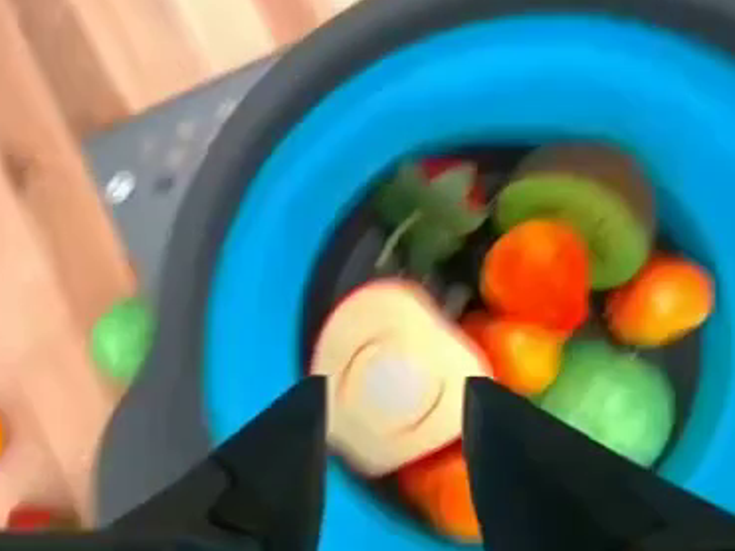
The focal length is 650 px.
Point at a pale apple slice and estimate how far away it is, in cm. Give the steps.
Location: (399, 359)
Endpoints: (329, 316), (446, 442)
Apparent size = √((446 − 329)² + (442 − 316)²) = 172 px
Real size ≈ 5.5 cm
Depth = focal length × real size ÷ apparent size = 650 × 5.5 ÷ 172 = 20.8 cm
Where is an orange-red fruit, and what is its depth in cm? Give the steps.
Location: (658, 308)
Endpoints: (618, 340), (701, 270)
Apparent size = √((701 − 618)² + (340 − 270)²) = 109 px
Real size ≈ 3.4 cm
Depth = focal length × real size ÷ apparent size = 650 × 3.4 ÷ 109 = 20.3 cm
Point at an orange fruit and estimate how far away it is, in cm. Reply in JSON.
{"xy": [434, 480], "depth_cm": 20.6}
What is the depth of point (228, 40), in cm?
37.8
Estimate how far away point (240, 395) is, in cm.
17.5
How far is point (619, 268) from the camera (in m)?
0.200
